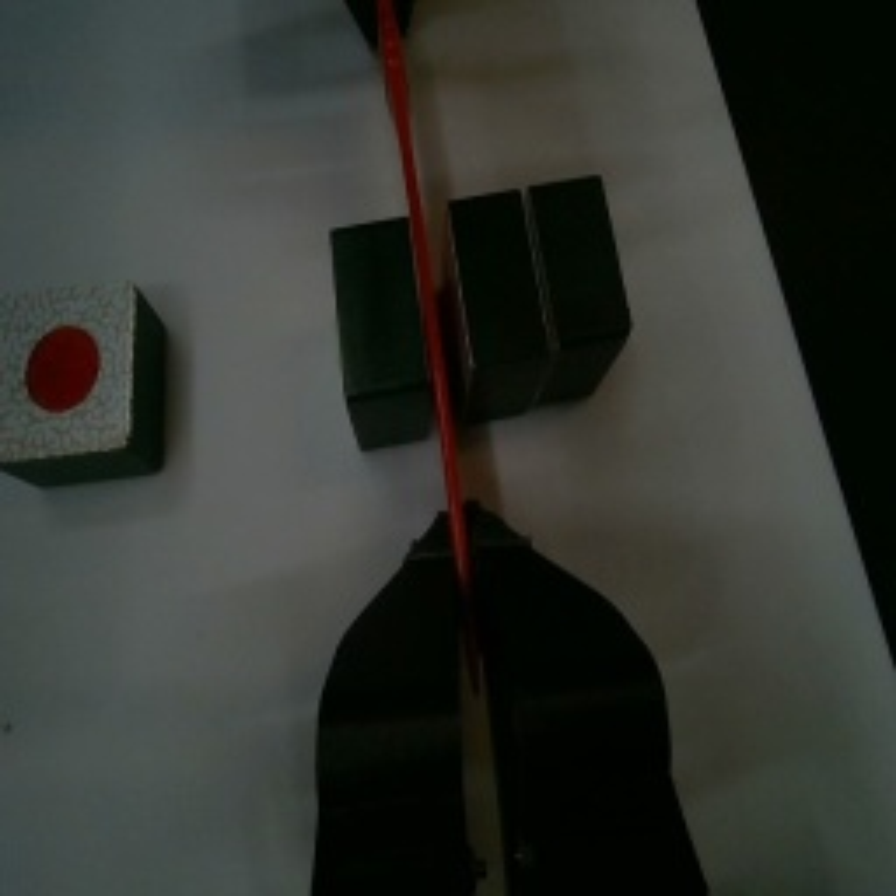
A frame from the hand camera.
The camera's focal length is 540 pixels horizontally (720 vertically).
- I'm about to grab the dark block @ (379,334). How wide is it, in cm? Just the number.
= 1.8
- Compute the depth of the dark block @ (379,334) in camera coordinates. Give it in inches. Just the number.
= 4.7
